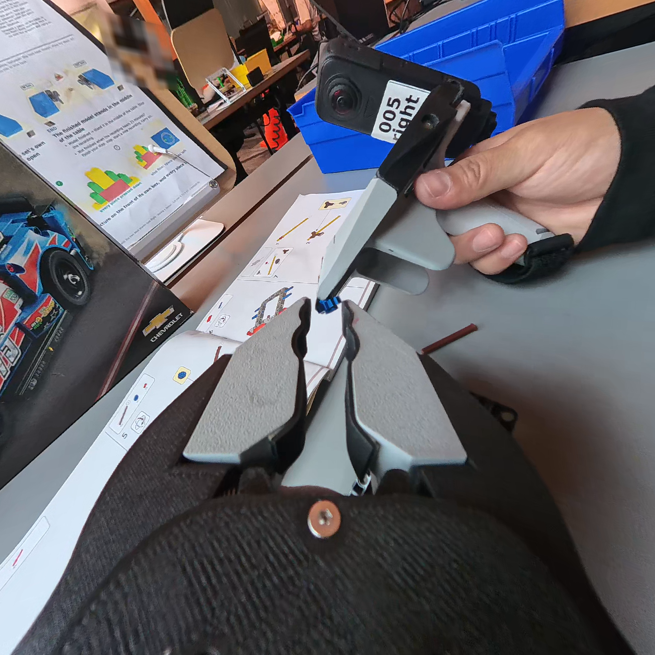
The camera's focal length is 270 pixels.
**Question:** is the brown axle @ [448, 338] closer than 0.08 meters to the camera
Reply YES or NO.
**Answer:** NO

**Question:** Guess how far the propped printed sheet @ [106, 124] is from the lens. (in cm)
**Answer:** 36.7 centimeters

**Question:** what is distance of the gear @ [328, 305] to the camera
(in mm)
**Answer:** 141 millimeters

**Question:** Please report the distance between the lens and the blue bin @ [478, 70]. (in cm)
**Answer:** 26.0 centimeters

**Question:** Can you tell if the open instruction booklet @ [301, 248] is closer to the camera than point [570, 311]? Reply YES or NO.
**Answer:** NO

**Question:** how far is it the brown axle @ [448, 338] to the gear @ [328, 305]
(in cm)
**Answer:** 9.8 centimeters

